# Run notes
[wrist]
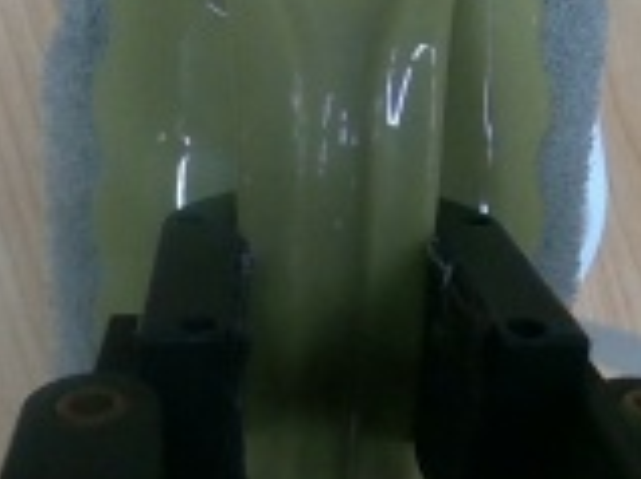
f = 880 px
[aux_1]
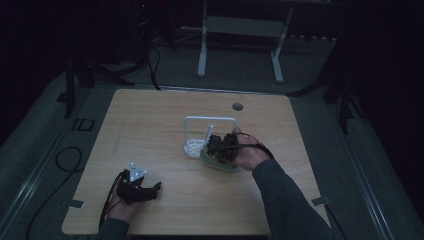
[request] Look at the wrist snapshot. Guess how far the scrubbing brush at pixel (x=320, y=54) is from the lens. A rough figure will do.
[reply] 9 centimeters
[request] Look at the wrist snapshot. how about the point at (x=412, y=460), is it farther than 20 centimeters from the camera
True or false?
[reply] false
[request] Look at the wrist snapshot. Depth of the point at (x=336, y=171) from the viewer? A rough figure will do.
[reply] 9 centimeters
